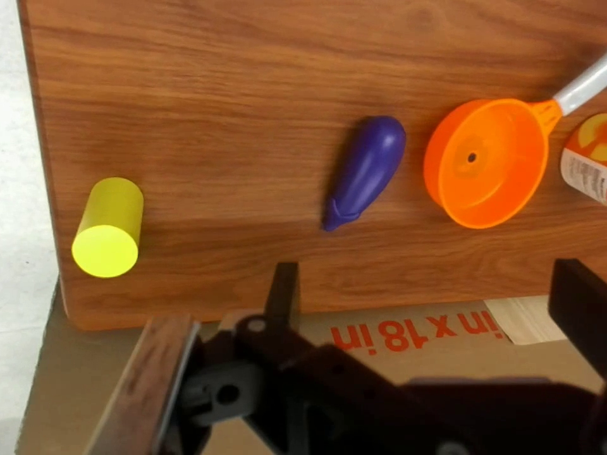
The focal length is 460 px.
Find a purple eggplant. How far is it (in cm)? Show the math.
Location: (369, 168)
Opposite edges: (346, 222), (391, 117)
Apparent span = sqrt((391 - 346)^2 + (222 - 117)^2) = 114 px
Real span ≈ 7.3 cm
Distance from the camera = focal length * real span / apparent span = 460 * 7.3 / 114 = 29.5 cm
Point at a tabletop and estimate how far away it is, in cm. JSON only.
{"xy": [205, 126], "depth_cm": 27.2}
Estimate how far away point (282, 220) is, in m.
0.314
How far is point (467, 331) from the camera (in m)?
0.384
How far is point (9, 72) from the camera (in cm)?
90.6
